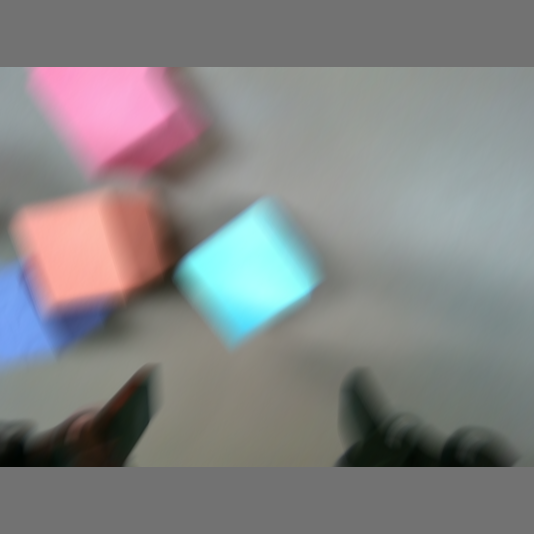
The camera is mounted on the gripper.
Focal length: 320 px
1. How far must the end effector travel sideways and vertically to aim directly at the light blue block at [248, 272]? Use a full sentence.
The sideways and vertical offset from the gripper's axis to the light blue block at [248, 272] is 0.002 m left and 0.059 m up.
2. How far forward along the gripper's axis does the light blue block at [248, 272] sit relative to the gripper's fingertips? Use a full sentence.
The forward offset of the light blue block at [248, 272] from the gripper's fingertips along the gripper's pointing direction is 0.029 m.
